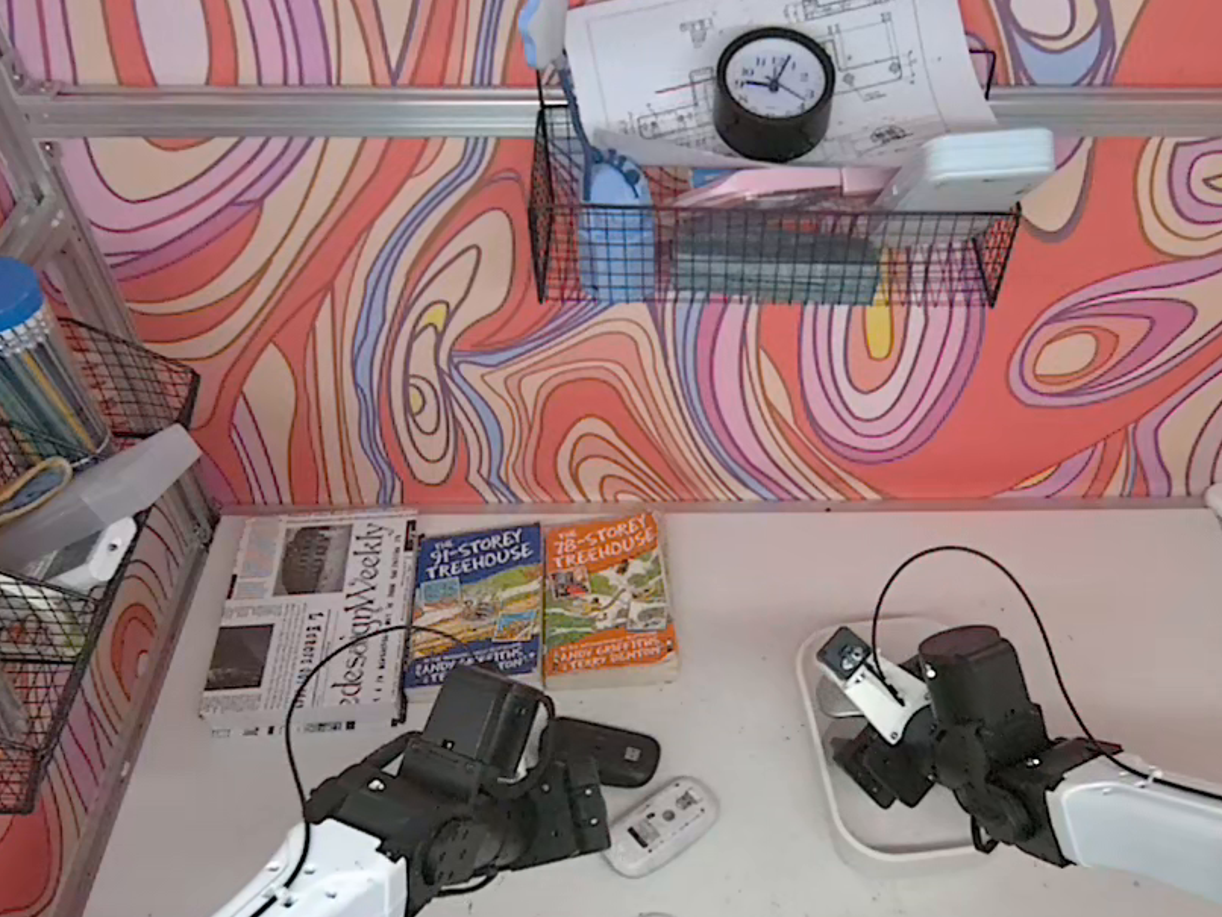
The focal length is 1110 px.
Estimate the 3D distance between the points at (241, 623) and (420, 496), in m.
0.253
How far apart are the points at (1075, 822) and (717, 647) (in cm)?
49.2
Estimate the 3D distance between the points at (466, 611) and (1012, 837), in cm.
60.2
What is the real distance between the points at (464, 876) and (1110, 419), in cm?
87.7
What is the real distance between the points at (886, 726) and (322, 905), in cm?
45.7
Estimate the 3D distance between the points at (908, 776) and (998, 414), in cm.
49.6
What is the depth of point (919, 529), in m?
1.212
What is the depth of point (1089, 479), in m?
1.255
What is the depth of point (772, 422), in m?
1.186
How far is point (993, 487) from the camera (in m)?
1.260
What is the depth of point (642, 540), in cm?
115.0
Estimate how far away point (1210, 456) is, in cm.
122.9
